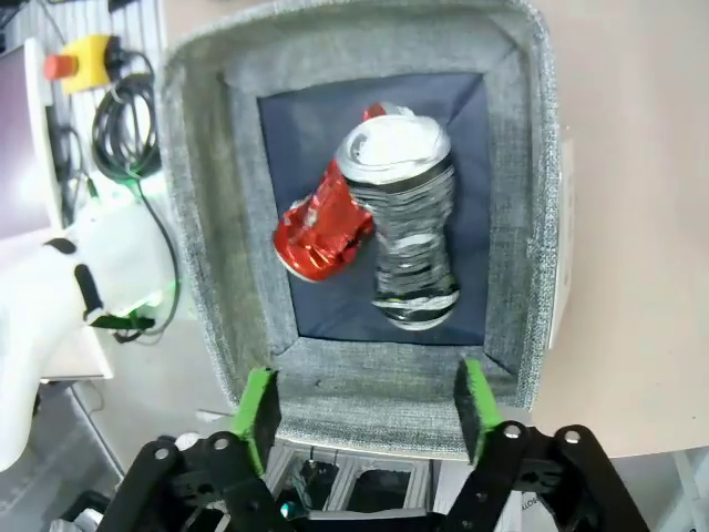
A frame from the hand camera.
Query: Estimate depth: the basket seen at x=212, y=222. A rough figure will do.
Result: 0.27 m
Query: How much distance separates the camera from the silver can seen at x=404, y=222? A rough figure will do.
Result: 0.24 m
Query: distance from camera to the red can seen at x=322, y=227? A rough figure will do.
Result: 0.25 m
